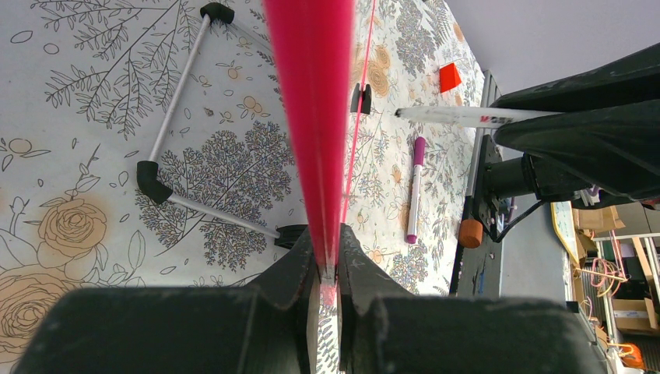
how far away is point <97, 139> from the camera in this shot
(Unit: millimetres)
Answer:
178 millimetres.
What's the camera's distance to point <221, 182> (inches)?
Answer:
8.9 inches.
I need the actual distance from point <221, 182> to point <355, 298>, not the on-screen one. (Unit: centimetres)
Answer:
17.4 centimetres.
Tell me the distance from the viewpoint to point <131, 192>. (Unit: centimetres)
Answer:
18.5 centimetres.
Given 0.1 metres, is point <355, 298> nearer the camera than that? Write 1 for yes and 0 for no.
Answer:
1
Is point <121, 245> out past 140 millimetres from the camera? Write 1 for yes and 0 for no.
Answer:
1
